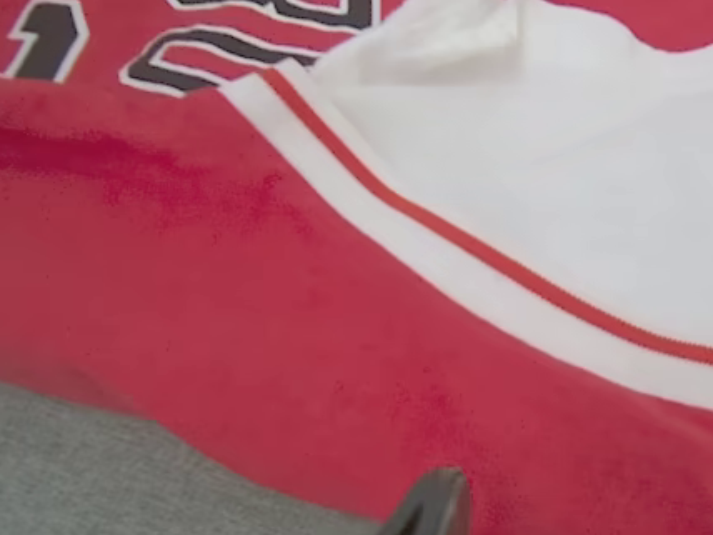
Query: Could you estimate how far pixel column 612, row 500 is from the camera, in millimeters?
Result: around 142 millimeters
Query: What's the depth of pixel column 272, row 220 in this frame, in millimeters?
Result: around 197 millimeters
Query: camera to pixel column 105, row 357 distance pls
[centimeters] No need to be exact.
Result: around 20 centimeters
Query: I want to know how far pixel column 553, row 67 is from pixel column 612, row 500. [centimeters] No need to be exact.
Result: around 12 centimeters
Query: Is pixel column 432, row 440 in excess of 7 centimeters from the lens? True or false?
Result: true
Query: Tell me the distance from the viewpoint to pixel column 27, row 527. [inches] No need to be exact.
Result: around 8 inches
